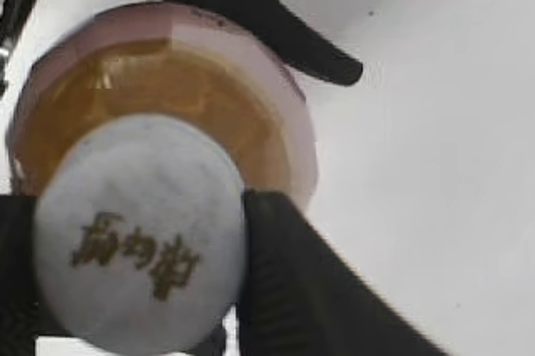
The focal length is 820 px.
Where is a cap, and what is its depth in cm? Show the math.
Position in the image: (139, 233)
Edge pixels: (32, 233), (244, 233)
Span in pixels = 244 − 32 = 212 px
True span ≈ 2.8 cm
Depth = focal length × true span ÷ span in pixels = 820 × 2.8 ÷ 212 = 10.8 cm
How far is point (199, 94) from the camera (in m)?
0.146
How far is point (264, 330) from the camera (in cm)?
10.0
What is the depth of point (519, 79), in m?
0.310
